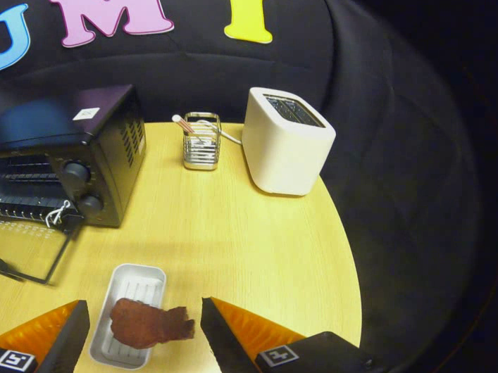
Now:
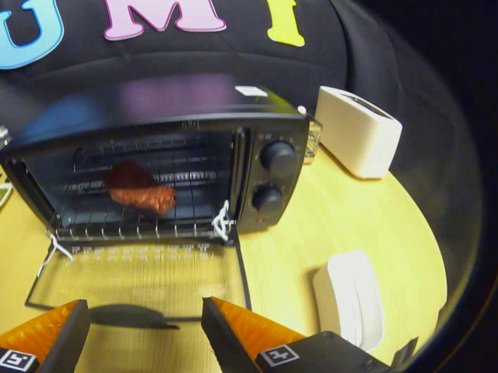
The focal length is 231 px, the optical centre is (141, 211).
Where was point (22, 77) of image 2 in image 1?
[1, 78]
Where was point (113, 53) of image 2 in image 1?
[70, 58]
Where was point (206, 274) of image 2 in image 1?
[55, 249]
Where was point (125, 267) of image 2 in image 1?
[17, 236]
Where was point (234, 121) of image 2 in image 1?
[38, 150]
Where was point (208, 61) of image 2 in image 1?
[156, 63]
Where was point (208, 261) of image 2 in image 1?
[61, 241]
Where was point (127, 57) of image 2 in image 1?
[82, 62]
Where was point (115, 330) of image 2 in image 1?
out of view
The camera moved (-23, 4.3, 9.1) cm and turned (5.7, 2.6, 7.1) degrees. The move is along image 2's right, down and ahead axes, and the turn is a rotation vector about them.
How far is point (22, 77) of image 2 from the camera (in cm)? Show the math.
Same point in image 1: (1, 78)
Lens distortion: too large to triangulate
Depth by eye ≈ 51.5 cm
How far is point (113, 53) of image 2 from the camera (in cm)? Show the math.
Same point in image 1: (70, 58)
Lens distortion: too large to triangulate
Depth by eye ≈ 48.8 cm
